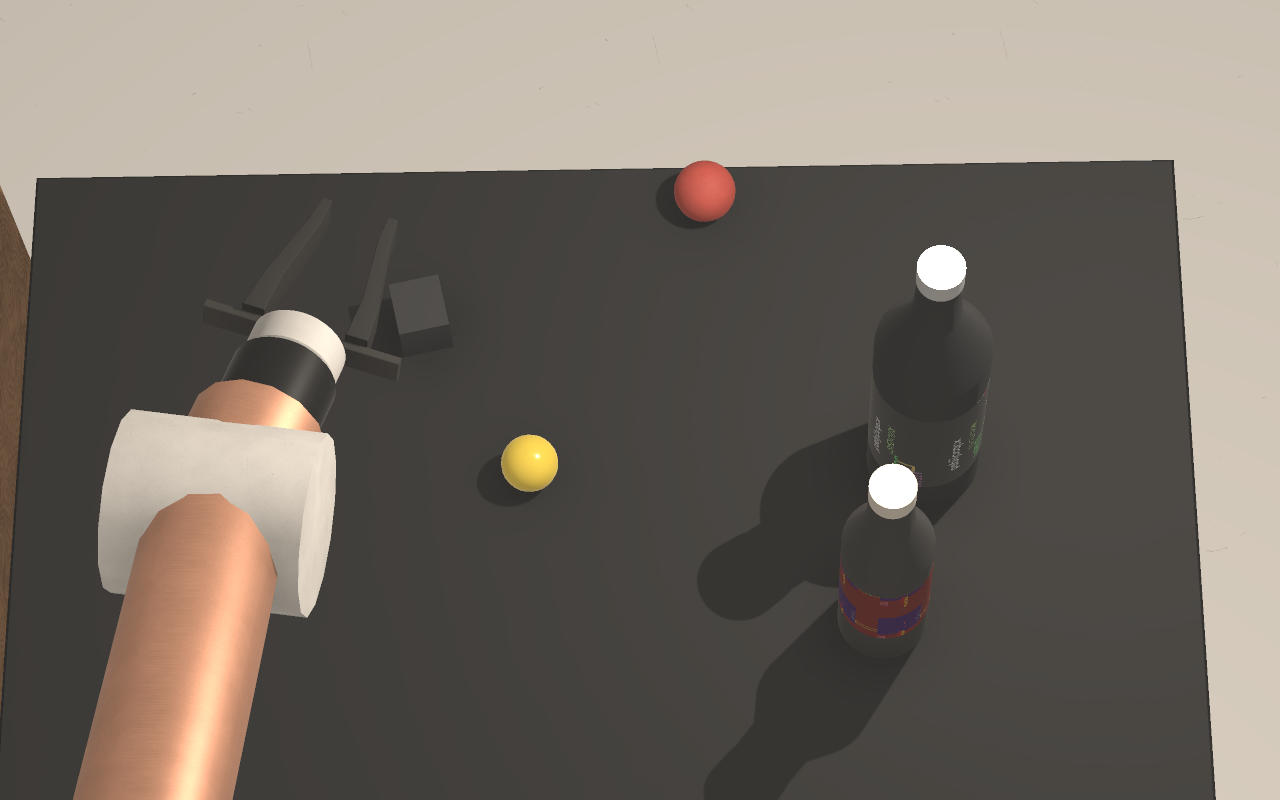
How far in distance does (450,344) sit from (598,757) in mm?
316

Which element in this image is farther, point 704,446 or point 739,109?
point 739,109

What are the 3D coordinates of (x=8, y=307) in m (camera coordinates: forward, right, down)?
(2.747, -0.457, -0.067)

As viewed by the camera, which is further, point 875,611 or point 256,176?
point 256,176

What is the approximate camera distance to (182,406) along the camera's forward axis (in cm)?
261.5

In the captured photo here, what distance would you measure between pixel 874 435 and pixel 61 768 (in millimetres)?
581

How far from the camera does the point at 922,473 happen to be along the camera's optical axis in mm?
2510

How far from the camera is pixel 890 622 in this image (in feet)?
8.08

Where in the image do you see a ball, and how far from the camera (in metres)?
(529, 463), 2.550 metres

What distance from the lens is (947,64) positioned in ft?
12.26

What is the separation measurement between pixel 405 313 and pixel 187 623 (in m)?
0.56

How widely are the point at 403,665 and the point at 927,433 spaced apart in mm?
387

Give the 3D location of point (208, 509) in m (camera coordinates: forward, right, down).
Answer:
(2.151, -0.245, 0.062)

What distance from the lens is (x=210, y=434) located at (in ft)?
7.18

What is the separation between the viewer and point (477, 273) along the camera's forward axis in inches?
104.26

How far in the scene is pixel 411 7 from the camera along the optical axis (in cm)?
378.0

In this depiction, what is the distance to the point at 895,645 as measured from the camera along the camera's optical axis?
2.51 meters

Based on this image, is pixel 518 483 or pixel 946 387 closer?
pixel 946 387
